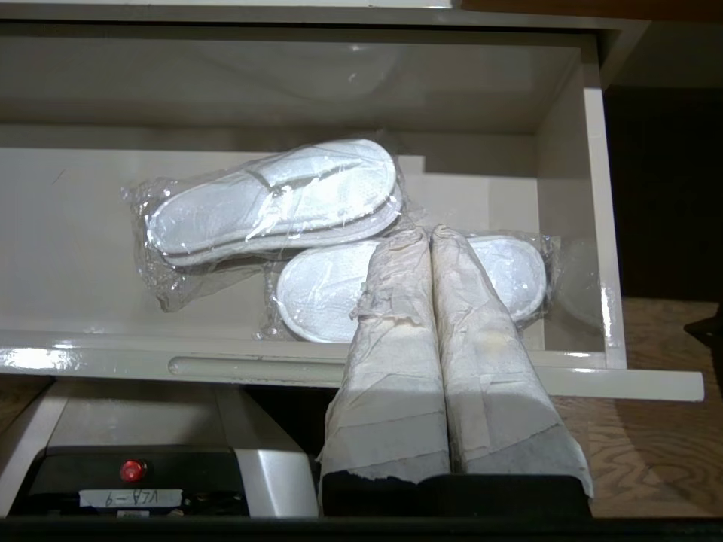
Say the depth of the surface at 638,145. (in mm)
Around 914 mm.
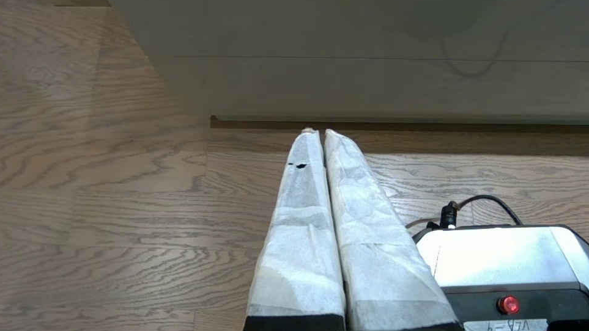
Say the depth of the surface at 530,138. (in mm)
Around 958 mm.
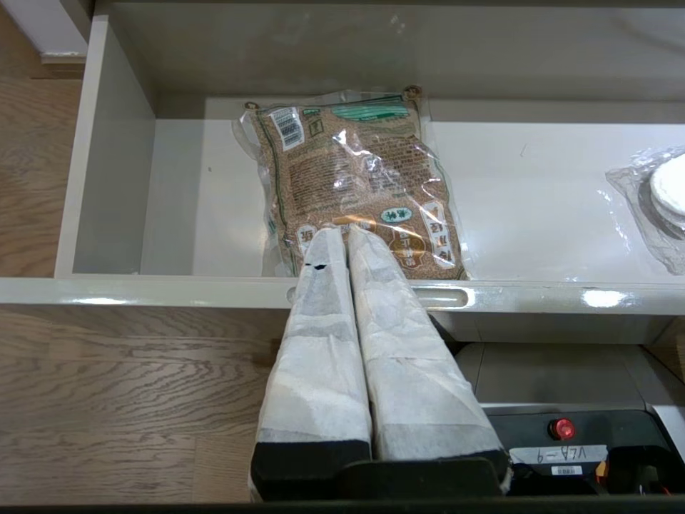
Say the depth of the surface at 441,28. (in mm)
Around 471 mm.
